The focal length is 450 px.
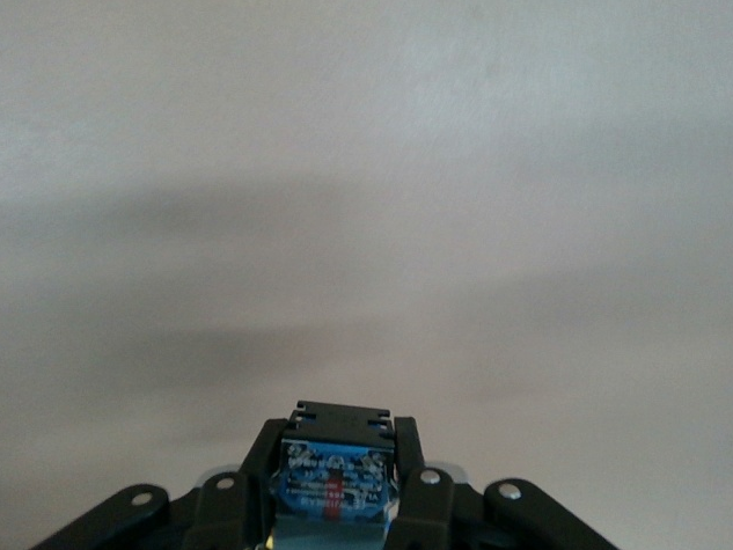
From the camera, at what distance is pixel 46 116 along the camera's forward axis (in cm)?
25.0

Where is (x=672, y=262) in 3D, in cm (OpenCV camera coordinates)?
(21.0, -0.9, 30.4)

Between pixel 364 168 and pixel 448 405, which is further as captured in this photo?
pixel 448 405

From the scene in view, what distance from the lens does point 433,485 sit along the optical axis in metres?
0.112

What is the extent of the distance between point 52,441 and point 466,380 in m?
0.289

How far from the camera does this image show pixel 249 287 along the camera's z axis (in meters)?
0.286

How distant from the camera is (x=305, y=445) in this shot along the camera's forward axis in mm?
129

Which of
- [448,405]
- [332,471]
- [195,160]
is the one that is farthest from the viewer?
[448,405]

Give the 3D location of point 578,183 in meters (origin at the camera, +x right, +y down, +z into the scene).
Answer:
(0.135, -0.058, 0.284)

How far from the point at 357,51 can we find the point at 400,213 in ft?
0.315

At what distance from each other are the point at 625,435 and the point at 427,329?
18.5 cm

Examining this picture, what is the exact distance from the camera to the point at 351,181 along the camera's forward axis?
27.3 cm

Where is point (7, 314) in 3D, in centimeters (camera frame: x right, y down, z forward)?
(-22.5, 2.5, 27.9)

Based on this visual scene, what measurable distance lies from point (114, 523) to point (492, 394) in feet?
0.883

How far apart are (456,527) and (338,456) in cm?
3.9

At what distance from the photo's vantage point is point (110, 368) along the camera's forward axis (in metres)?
0.294

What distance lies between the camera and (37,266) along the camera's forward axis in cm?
27.3

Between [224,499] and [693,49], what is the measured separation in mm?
338

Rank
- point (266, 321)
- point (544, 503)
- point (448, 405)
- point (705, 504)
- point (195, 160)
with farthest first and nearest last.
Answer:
point (705, 504)
point (448, 405)
point (266, 321)
point (195, 160)
point (544, 503)

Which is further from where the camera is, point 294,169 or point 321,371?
point 321,371

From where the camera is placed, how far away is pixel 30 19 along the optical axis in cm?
23.7

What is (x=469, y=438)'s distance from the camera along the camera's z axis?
1.084ft

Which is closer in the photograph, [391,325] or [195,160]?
[195,160]
